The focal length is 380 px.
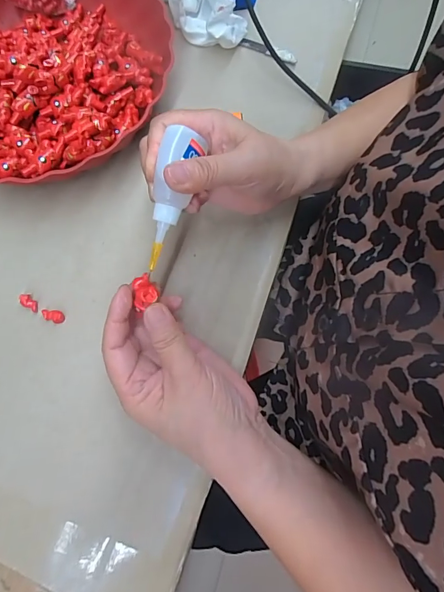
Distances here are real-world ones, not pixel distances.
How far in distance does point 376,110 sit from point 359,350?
206 millimetres

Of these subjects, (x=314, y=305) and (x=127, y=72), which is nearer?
(x=314, y=305)

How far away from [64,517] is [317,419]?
178 mm

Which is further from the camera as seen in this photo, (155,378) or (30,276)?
(30,276)

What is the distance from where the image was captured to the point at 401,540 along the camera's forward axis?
21.4cm

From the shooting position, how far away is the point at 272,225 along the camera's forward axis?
31.8cm

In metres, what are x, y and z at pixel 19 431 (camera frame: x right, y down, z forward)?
(-0.148, 0.092, 0.283)

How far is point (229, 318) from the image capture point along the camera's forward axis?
0.310 meters

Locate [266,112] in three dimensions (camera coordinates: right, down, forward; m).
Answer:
(0.041, -0.181, 0.342)

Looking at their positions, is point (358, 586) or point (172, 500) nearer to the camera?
point (358, 586)

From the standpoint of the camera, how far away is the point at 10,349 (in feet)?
0.957

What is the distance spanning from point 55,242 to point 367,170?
24.3cm

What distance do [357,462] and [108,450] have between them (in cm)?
16.1

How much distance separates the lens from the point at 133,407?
0.810 ft

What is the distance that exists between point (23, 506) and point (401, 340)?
263 mm

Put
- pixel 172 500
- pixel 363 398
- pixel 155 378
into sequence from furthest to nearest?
pixel 172 500 → pixel 155 378 → pixel 363 398

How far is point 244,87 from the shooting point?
0.345 meters

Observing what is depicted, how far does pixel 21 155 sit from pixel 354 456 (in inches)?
12.38

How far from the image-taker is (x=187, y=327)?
0.301 meters

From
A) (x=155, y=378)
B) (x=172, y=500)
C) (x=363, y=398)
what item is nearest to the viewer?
(x=363, y=398)

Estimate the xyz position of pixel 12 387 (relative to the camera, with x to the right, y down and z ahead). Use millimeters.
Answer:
(-159, 63, 287)

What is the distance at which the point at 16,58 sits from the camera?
0.259 m

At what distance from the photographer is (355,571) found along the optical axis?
0.255m
